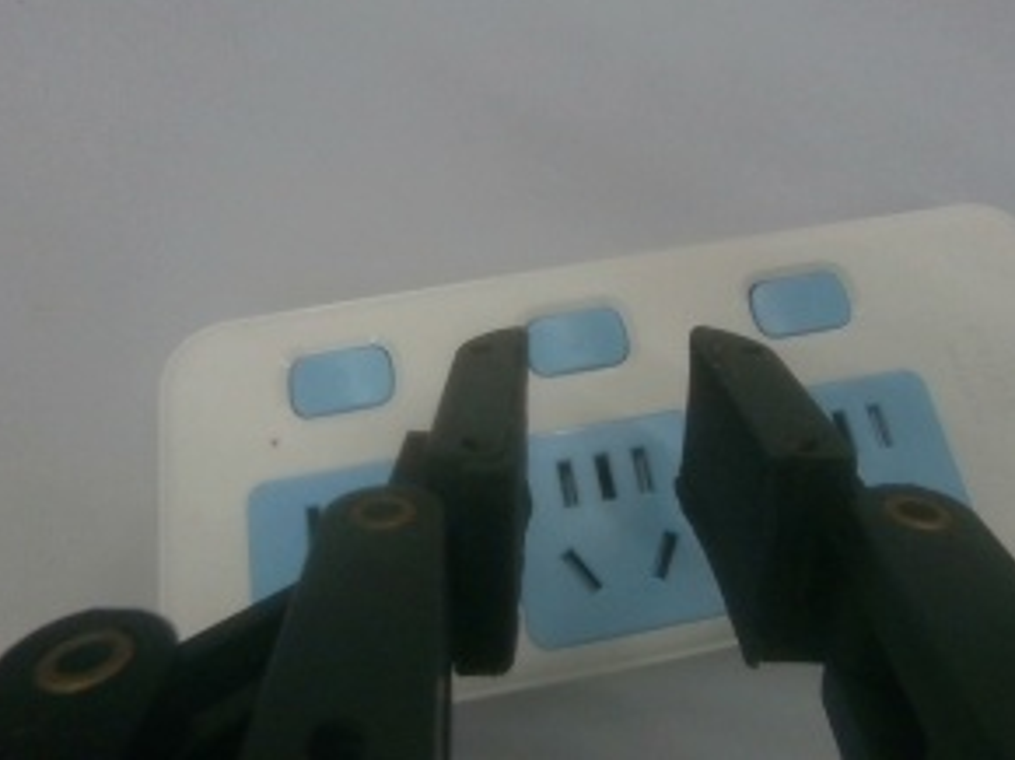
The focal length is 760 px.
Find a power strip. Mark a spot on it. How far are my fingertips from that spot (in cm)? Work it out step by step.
Where the fingertips would meet: pixel (601, 383), depth ≈ 11.2 cm
Power strip: pixel (904, 306), depth ≈ 14.0 cm
Ahead = object depth − fingertip depth = 14.0 − 11.2 = 2.8 cm
Right of the fingertips ≈ 5.8 cm
Down from the fingertips ≈ -1.3 cm
Total distance = √(ahead² + right² + down²) = √(2.8² + 5.8² + (-1.3)²) = 6.6 cm
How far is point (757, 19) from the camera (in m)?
0.205
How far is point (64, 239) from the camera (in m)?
0.177
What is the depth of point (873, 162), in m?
0.189
